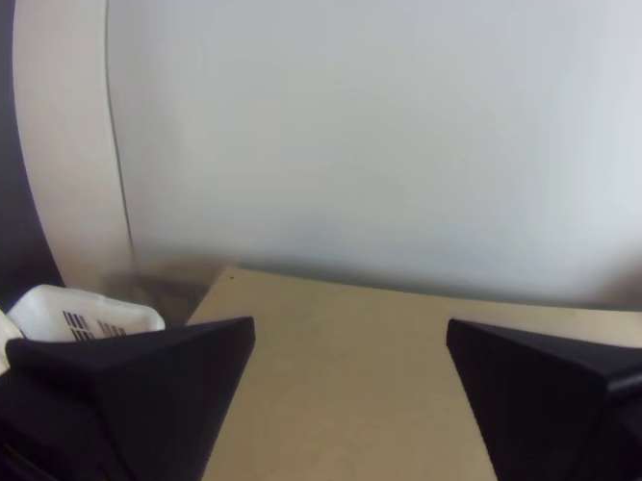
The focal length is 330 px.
am i right that the spot at 148,140 is further from camera than the spot at 520,168
True or false?
True.

Which is nearest the camera out of the spot at 138,138 and the spot at 323,474?
Comparing the spot at 138,138 with the spot at 323,474, the nearer to the camera is the spot at 323,474.

What's the camera depth reading for the spot at 424,163?
The spot at 424,163 sits 51.0 centimeters from the camera.

How far apart are the spot at 250,177 and the spot at 131,139 in real space, point to point?
The spot at 250,177 and the spot at 131,139 sit about 30.1 centimeters from each other.

Tell me the distance between the camera and the spot at 131,139.
The spot at 131,139 has a depth from the camera of 60.8 centimeters.

Distance of the spot at 148,140 relative to the spot at 138,138?
The spot at 148,140 lies at a distance from the spot at 138,138 of about 3.3 centimeters.

